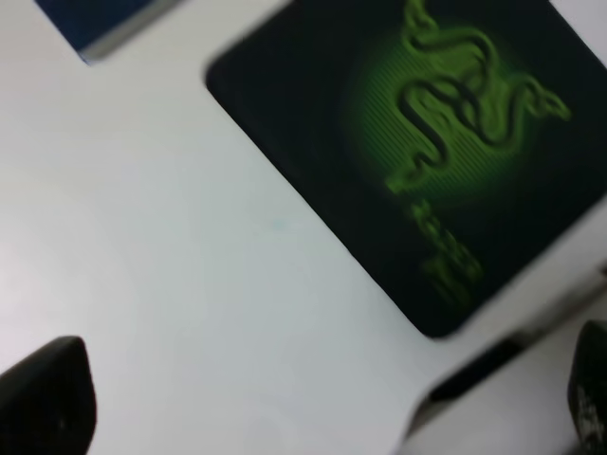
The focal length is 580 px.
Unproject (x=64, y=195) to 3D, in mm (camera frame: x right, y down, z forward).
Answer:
(-173, -21, 424)

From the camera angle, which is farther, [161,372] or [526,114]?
[526,114]

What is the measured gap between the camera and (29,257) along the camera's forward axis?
41.8 centimetres

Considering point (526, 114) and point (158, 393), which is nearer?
point (158, 393)

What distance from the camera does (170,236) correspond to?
427mm

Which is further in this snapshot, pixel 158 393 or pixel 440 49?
pixel 440 49

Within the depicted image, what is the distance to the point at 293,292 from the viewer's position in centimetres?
43.1

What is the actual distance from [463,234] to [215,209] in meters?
0.19

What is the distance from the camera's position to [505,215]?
447 millimetres

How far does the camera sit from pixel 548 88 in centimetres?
45.9

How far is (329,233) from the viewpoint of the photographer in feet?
1.44

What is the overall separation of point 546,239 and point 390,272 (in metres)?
0.12

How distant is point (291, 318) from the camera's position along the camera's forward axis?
0.43 metres

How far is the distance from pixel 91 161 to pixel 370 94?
21.5 centimetres

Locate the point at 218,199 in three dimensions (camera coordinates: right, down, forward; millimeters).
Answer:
(-63, -19, 432)

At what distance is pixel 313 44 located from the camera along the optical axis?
44.4 cm

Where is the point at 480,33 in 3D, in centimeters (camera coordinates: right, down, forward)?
(14.0, -15.0, 45.7)

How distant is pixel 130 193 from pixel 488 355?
29.5cm

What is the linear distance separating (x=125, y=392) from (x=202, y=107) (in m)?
0.22

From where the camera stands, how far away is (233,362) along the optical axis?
423 millimetres

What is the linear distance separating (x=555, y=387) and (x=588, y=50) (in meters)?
0.27
